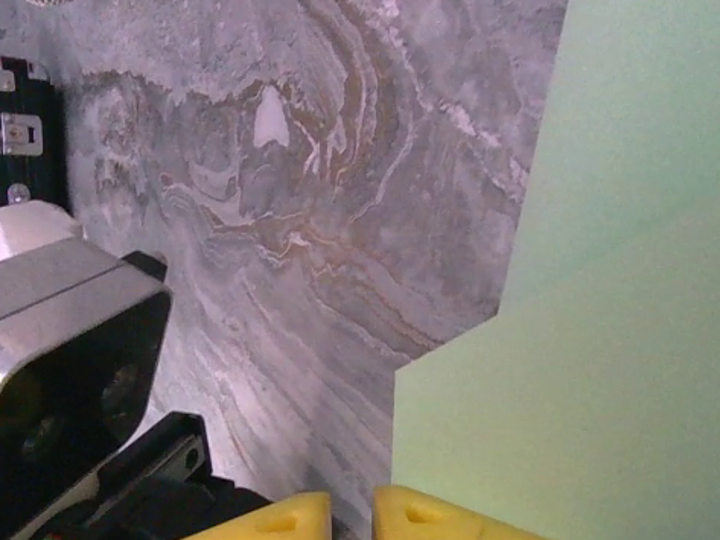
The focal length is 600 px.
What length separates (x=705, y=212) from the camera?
65mm

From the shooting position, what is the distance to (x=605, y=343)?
0.212ft

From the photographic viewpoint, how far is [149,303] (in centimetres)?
10.9

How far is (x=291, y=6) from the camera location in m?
0.16

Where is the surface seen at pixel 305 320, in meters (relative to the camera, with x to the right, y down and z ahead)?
(-0.015, 0.014, 0.165)

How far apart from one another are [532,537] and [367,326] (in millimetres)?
75

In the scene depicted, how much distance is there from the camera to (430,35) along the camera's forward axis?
12.0 cm

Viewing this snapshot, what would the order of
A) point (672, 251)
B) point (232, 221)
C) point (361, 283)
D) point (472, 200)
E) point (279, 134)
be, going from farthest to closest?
point (232, 221)
point (279, 134)
point (361, 283)
point (472, 200)
point (672, 251)

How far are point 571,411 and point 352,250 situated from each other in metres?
0.09

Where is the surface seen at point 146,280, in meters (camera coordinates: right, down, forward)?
(-0.040, 0.002, 0.111)

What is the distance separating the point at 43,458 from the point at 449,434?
0.07 m

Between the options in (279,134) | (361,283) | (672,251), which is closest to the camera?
(672,251)

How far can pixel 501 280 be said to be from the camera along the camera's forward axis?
10.8 centimetres

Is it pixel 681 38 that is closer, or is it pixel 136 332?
pixel 681 38

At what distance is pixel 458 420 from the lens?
0.08 meters

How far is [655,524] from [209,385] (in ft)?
0.62

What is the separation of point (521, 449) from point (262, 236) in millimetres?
127

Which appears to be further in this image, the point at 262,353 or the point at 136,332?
the point at 262,353

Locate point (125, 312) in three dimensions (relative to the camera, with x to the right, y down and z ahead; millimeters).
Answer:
(-41, 7, 102)

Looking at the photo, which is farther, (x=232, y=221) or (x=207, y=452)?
(x=232, y=221)

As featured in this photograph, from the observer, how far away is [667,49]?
0.08m

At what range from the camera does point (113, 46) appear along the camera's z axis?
0.30 meters

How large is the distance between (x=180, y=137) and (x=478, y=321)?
0.17m
